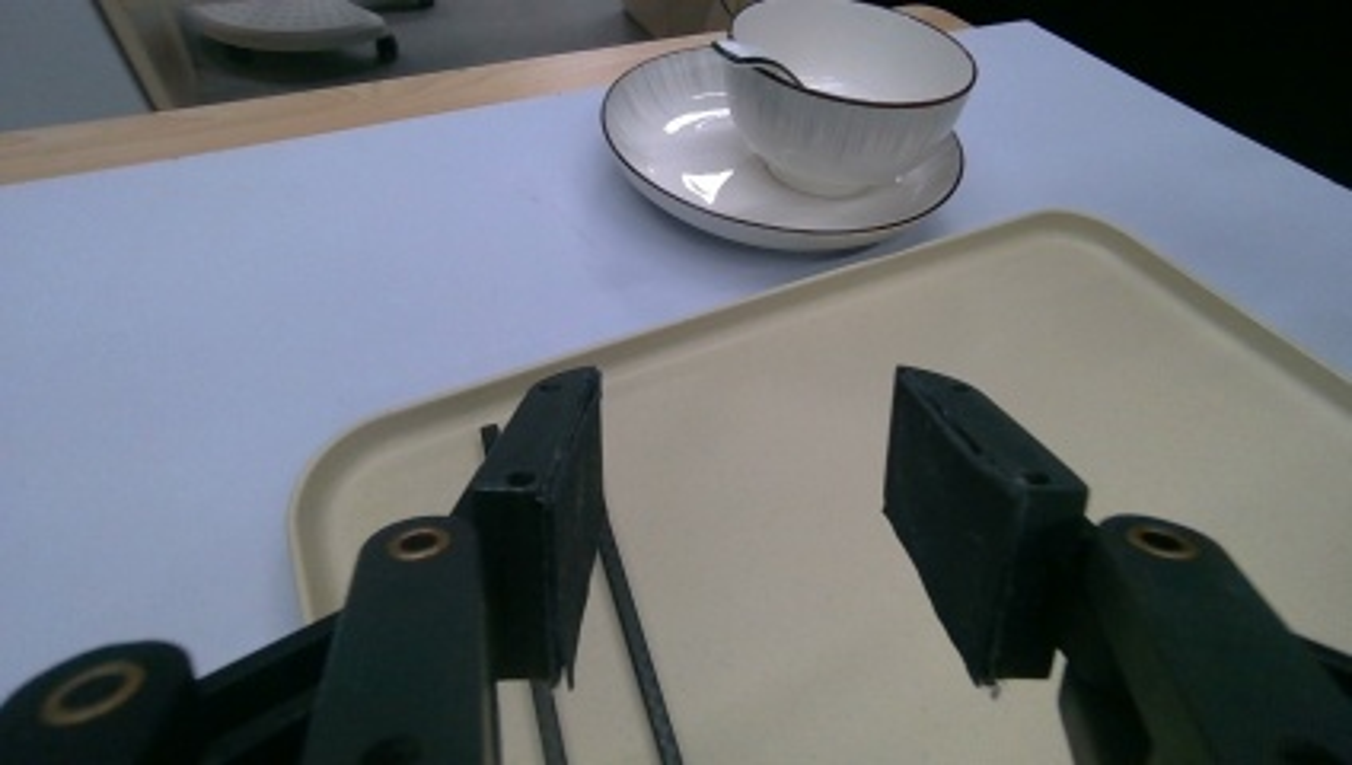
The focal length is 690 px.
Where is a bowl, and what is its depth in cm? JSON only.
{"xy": [846, 129], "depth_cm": 28.6}
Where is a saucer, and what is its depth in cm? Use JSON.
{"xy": [687, 160], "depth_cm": 35.9}
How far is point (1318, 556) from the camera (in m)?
0.234
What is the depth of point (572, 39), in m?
1.874
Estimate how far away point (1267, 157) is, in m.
0.425
